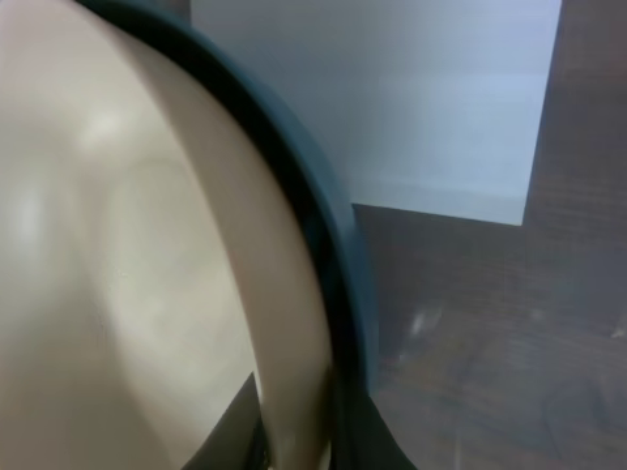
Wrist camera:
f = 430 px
[request] which one is more distant point (544,129) or point (98,405)
Return JSON.
[reply] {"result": "point (98,405)"}
[request] which one is more distant point (261,287) or point (405,285)
Return JSON.
[reply] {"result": "point (405,285)"}
[request] How far does point (22,300) lie from the point of view of this shot (millimetres)? Return JSON.
[reply] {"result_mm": 166}
[request] Looking at this photo, what's the depth of point (110,321) (millimetres)? Return JSON.
[reply] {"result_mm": 167}
[request] What's the spatial distance between point (303,64) and point (98,405) (millimetres)? Return JSON.
[reply] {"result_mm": 152}
[request] Given 300 mm, is point (303,64) nearer the camera than that? Return JSON.
[reply] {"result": true}
[request] How far would I have to move to get from point (544,129) to point (261,287) in a straight line (millimetres)? Return JSON.
[reply] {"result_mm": 96}
